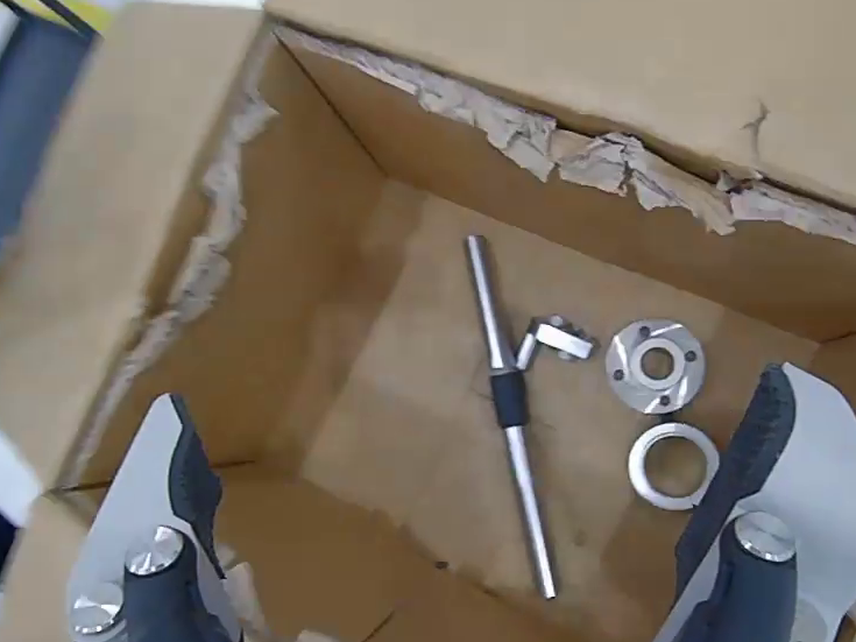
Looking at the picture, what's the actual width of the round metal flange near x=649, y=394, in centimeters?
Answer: 6 centimeters, roughly.
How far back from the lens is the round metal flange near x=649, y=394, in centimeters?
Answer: Depth: 33 centimeters.
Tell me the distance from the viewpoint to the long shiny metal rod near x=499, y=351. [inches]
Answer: It's about 13 inches away.
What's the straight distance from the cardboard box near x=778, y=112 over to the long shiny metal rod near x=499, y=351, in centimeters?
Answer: approx 20 centimeters
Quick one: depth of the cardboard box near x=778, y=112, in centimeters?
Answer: Roughly 18 centimeters.
